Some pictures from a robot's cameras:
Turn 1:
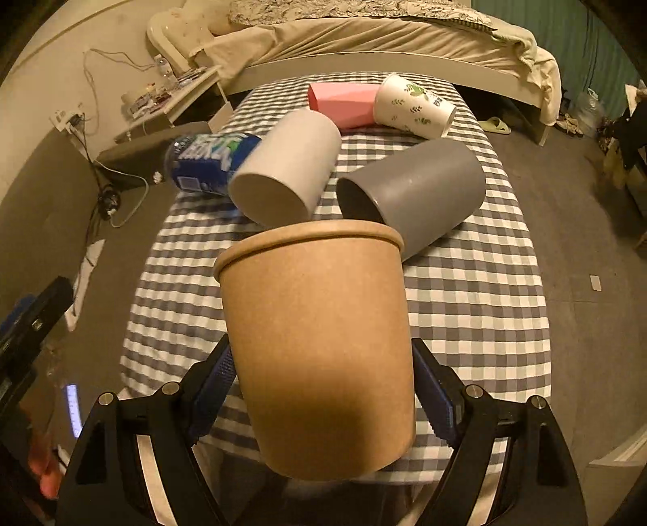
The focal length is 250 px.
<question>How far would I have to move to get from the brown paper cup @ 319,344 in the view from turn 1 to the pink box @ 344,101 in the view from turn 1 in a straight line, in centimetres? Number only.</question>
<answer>25.9</answer>
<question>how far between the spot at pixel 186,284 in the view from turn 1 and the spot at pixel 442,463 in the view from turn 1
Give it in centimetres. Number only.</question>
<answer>25.4</answer>
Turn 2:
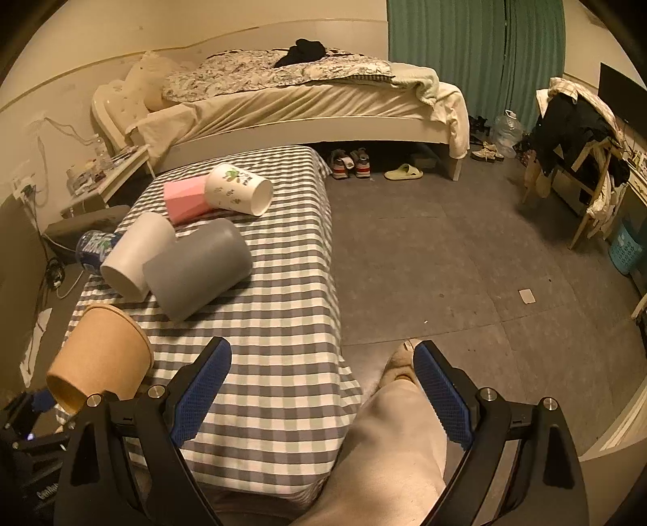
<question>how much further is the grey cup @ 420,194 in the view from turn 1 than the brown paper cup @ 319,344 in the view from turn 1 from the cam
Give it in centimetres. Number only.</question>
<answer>6.9</answer>
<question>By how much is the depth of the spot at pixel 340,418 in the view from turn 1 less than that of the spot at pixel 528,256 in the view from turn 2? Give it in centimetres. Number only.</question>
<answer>86.7</answer>
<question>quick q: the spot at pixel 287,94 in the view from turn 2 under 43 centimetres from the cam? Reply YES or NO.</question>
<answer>NO</answer>
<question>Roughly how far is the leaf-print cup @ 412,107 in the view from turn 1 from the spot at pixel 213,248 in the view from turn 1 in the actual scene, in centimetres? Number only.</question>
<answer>24.9</answer>
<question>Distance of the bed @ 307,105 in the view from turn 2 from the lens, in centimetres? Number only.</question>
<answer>103.7</answer>
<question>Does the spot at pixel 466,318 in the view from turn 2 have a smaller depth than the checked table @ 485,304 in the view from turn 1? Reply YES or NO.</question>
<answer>NO</answer>
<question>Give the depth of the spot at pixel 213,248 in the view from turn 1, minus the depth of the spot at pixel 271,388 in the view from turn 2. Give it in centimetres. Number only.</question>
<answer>3.4</answer>
